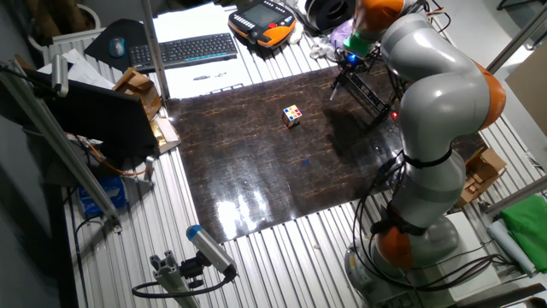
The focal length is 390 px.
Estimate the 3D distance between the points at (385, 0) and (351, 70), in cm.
39.2
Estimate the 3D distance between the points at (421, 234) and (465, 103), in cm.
33.5
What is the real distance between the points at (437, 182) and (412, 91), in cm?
21.4
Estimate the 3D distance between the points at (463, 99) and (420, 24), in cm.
24.0
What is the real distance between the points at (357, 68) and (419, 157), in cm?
60.8
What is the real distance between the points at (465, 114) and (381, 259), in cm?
42.4
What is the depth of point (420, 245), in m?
0.937
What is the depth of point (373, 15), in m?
1.021
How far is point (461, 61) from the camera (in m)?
0.838
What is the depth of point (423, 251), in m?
0.945
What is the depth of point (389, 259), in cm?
97.0
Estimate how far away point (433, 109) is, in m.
0.762
